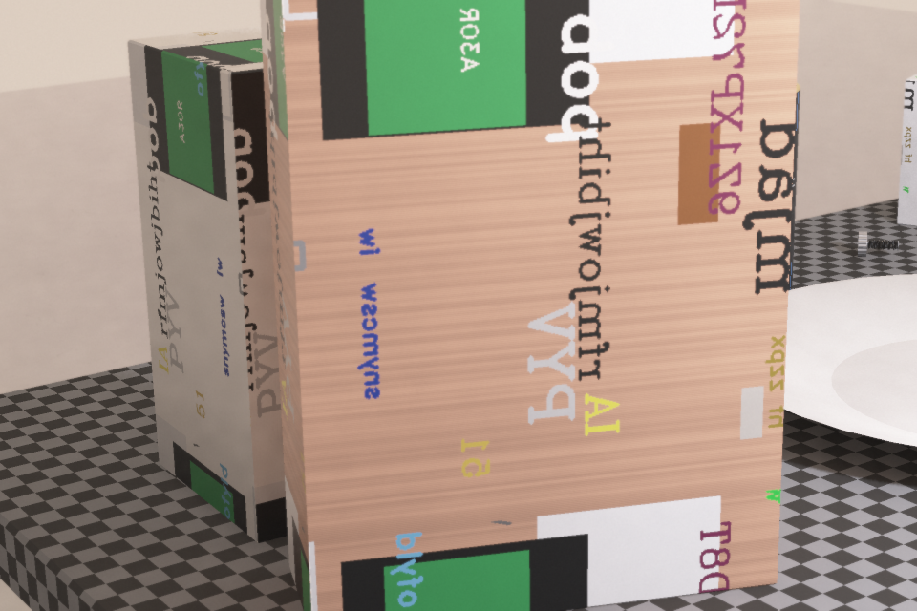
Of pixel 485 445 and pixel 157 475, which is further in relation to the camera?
pixel 157 475

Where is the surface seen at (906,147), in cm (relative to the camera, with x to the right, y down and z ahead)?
(26.6, -9.4, 104.4)

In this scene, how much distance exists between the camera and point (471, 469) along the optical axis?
56.6cm

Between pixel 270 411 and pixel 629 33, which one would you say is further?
pixel 270 411

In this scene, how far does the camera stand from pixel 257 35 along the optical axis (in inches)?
26.37

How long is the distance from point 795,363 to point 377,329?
308 millimetres

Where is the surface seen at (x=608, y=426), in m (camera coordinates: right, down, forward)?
(0.049, 0.039, 0.572)

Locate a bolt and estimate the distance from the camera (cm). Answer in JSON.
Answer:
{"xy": [872, 244], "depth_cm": 99.0}

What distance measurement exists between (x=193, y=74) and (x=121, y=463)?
18.4 cm

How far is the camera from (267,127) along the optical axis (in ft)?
1.878

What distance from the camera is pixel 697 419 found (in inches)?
22.80

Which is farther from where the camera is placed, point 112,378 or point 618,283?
point 112,378

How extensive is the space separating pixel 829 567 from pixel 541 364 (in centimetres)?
13.9

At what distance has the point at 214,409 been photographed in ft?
2.155

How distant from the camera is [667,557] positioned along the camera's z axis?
0.592m

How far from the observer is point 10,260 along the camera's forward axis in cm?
347.2

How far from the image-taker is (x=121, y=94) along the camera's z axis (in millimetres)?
5184

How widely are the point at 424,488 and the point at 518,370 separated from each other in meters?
0.049
